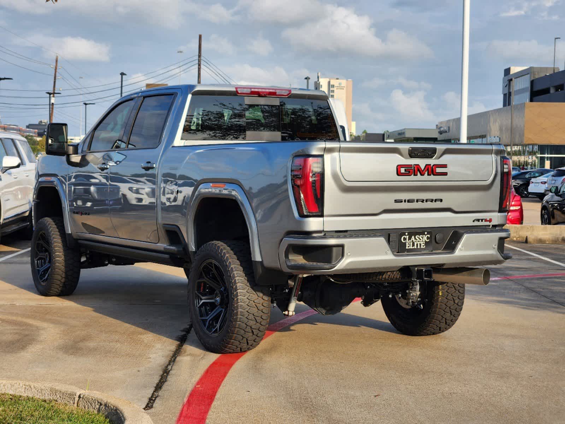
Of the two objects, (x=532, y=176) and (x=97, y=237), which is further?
(x=532, y=176)

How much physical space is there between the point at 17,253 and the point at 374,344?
8.37 meters

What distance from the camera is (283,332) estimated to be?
672 cm

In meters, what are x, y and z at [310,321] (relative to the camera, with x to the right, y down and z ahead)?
(0.28, 1.07, 7.28)

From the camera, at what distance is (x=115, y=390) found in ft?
15.8

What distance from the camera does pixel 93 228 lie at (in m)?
7.68

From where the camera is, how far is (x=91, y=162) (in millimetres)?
7707

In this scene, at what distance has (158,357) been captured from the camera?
225 inches

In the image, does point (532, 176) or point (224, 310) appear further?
point (532, 176)

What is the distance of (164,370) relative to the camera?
5.35m

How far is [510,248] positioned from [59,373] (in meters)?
10.9

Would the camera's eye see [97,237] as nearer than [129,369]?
No

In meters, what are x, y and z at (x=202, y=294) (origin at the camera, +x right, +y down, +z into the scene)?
(-0.65, 0.67, 6.02)

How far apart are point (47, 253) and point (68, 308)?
1.07 m

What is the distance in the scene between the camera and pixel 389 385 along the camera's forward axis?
5047 millimetres

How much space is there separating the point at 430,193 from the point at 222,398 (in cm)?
207

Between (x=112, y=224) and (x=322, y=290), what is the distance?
2.54 m

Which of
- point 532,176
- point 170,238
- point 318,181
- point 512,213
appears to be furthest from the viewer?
point 532,176

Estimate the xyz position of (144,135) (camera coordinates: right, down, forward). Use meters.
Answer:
(-1.31, -0.72, 7.08)

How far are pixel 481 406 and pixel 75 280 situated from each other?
5048 mm

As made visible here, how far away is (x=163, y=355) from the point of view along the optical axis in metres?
5.79

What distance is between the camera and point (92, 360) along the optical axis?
5543mm

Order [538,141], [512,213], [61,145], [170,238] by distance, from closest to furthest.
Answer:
[170,238]
[61,145]
[512,213]
[538,141]
